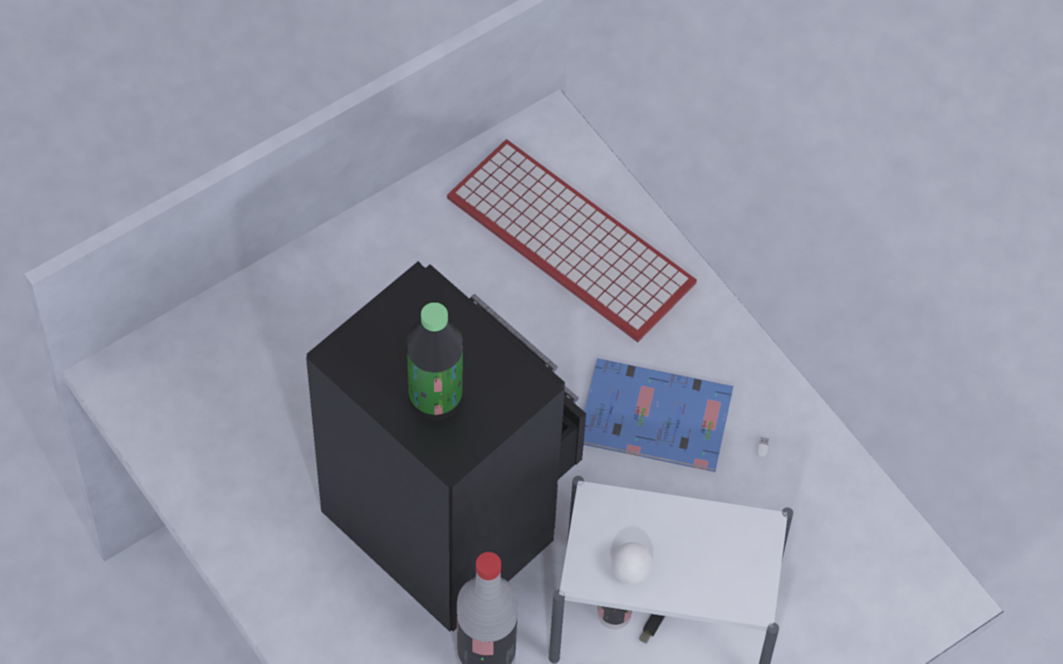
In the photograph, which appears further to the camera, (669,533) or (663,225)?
(663,225)

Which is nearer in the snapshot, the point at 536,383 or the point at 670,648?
the point at 536,383

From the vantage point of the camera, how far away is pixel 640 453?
376.2cm

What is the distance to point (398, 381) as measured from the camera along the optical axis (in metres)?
3.331

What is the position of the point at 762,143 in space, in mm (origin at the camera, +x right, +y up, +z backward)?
(398, 325, -4754)

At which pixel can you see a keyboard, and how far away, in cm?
(572, 240), 391.6 cm

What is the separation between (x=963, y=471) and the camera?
14.594 ft

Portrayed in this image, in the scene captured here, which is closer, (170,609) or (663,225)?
(663,225)

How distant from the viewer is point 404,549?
11.643ft

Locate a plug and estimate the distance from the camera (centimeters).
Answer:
(762, 447), 376.7 centimeters

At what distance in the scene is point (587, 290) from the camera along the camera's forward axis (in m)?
3.879

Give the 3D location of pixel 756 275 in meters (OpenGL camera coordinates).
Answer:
(0.376, 0.095, -4.622)

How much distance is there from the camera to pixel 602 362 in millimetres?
3826

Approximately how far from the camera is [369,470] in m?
3.444

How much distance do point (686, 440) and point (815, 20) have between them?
1.351 meters

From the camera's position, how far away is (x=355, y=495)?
355.4 cm

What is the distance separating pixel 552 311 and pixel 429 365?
706mm

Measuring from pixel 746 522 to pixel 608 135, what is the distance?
1.391m

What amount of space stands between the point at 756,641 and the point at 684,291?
1.765ft
